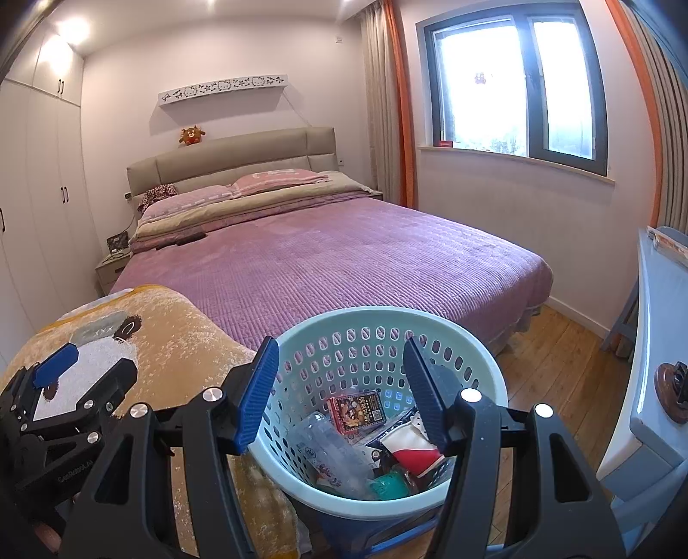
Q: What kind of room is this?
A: It is a bedroom with a wooden floor.
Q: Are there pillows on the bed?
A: Yes, near the headboard.
Q: How far does the camera sit from the mint-green perforated basket located at (387, 314) (centimetres)? Just the number.
A: 34.8
Q: From where the camera sits, does the red printed pack located at (357, 409) lie nearer than the purple cover located at (344, 258)?
A: Yes
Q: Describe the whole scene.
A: A large bed with a purple quilted cover stands against a pale wall, with white wardrobes on the left and a window on the right. In front of it is a light blue-green plastic basket holding a clear plastic bottle and some colourful packaging. Black gripper arms with blue tips reach in from the bottom of the view.
